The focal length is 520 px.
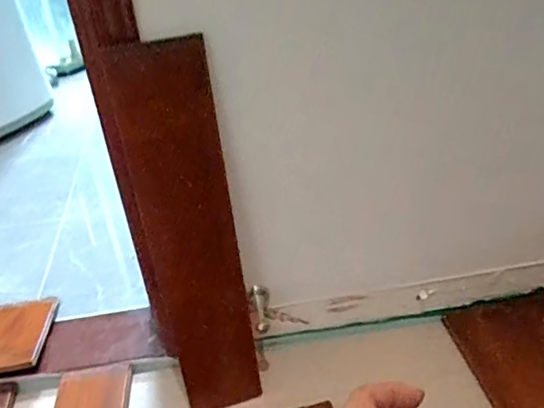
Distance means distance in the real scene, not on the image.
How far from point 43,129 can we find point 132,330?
1352mm

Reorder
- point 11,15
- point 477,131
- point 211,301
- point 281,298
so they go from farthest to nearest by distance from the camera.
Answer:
point 11,15 > point 281,298 > point 211,301 > point 477,131

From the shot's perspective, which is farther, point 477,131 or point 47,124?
point 47,124

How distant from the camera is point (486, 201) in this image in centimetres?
90.0

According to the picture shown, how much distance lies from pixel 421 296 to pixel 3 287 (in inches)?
38.91

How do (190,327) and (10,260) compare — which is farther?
(10,260)

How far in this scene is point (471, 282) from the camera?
1043 mm

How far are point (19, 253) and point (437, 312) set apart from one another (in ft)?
3.53

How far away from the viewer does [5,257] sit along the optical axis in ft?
4.59

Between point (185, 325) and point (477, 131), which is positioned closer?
point (477, 131)

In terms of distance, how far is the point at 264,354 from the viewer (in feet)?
3.28

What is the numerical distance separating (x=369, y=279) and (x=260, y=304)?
209 mm

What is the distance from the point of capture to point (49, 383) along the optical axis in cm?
97.1

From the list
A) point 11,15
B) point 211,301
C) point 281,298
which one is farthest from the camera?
point 11,15

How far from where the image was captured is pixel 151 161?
717mm

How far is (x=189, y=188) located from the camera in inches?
28.81

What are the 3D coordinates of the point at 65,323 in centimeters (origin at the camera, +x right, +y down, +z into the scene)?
(-44.9, 26.1, 112.6)

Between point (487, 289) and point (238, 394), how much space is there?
0.54 metres

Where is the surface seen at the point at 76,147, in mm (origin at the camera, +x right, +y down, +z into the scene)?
(-778, -225, 2054)

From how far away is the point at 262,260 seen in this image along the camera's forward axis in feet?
3.18

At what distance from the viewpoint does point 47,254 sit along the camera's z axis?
1.35 meters

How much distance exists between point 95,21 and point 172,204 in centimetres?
26.2

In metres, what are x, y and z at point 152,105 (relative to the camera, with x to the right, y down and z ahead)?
(-0.157, -0.129, 0.680)
